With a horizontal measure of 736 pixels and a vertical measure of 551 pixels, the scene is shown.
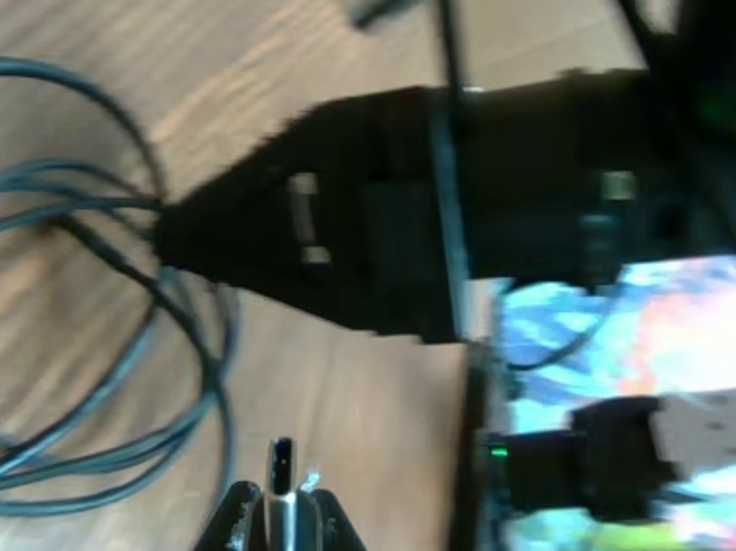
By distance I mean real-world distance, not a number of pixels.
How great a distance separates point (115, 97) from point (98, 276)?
0.277 feet

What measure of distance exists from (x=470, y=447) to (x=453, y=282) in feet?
1.316

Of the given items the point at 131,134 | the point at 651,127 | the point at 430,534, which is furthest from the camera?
the point at 430,534

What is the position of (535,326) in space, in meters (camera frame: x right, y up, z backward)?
(0.272, -0.086, -1.079)

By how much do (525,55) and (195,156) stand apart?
70.9 cm

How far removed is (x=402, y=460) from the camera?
0.435m

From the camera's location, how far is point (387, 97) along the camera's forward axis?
168mm

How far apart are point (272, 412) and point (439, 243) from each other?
0.176 meters

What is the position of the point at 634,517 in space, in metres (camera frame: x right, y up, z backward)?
(0.180, -0.165, -0.447)

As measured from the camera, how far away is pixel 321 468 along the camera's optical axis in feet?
1.113

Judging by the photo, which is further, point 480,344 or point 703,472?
point 480,344

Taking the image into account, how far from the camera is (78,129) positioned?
239 millimetres

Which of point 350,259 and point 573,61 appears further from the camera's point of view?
point 573,61

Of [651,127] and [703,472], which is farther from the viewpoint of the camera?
[703,472]

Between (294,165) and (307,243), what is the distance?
2.3 centimetres

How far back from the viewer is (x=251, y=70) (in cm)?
37.9

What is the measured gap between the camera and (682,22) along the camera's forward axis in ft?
0.503

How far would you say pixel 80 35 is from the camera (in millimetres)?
253

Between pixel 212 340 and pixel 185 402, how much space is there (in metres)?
0.036

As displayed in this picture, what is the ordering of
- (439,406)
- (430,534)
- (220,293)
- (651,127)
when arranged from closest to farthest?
(651,127) < (220,293) < (430,534) < (439,406)

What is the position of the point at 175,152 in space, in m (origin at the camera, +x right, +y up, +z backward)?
(-0.092, 0.059, -0.293)

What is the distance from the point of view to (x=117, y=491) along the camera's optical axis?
21.3 centimetres

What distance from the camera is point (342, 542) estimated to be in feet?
0.239
